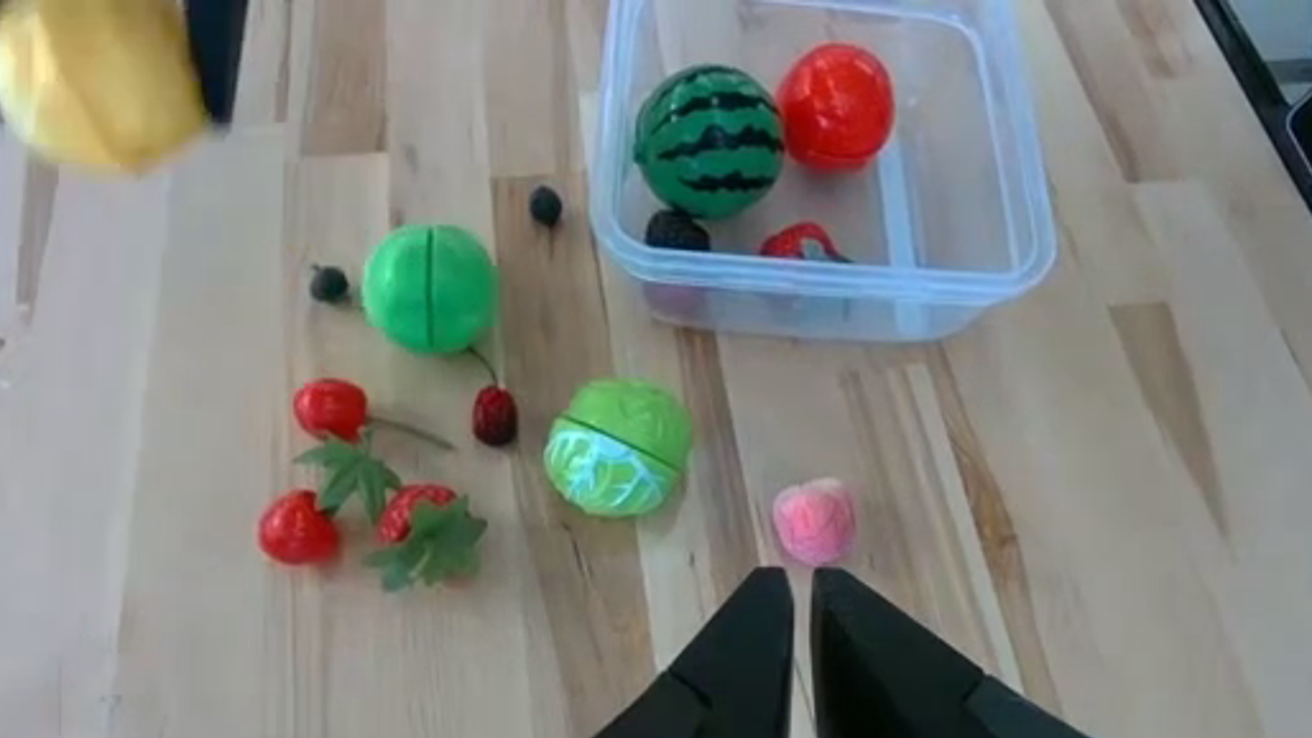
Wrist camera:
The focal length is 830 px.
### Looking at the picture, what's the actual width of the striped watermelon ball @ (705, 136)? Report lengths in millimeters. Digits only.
62

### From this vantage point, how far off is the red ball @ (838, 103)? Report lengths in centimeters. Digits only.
34.9

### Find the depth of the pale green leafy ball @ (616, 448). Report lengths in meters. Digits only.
0.284

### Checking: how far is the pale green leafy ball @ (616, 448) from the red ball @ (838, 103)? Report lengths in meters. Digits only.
0.182

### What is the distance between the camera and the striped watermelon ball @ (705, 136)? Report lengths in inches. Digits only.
13.0

